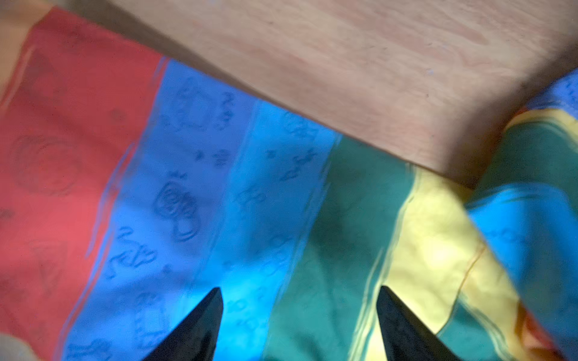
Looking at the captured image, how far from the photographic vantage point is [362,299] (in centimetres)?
8.6

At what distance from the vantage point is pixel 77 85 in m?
0.121

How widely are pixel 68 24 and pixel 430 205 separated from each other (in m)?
0.252

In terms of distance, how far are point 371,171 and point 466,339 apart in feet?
0.366

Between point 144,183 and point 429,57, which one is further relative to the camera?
point 429,57

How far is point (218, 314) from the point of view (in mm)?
91

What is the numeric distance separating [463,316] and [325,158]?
0.126 meters

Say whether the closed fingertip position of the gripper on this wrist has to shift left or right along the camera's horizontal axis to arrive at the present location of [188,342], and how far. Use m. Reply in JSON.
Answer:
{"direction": "left", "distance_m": 0.034}

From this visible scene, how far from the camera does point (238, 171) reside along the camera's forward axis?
0.414 feet

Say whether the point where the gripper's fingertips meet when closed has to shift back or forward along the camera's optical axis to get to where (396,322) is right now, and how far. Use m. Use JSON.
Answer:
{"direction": "back", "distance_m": 0.021}

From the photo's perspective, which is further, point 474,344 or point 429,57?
point 429,57

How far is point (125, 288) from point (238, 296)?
64mm

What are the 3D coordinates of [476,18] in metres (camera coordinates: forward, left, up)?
(0.152, -0.139, 0.114)

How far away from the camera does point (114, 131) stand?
4.75 inches

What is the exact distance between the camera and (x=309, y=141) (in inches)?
5.19

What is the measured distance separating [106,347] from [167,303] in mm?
38

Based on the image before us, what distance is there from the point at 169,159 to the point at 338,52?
0.428ft

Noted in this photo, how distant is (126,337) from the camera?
4.45 inches

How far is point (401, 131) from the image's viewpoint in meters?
0.139

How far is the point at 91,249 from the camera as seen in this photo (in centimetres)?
11.4

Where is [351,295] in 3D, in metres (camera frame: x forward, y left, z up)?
(0.124, -0.037, -0.067)

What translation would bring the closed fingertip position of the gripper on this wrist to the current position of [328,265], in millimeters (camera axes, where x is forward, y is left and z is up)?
(30, -23, 1)

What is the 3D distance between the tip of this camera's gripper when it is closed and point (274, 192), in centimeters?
5.4

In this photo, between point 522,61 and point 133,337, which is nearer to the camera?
point 133,337

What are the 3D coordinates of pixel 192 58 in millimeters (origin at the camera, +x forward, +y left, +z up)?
(134, 66, 75)
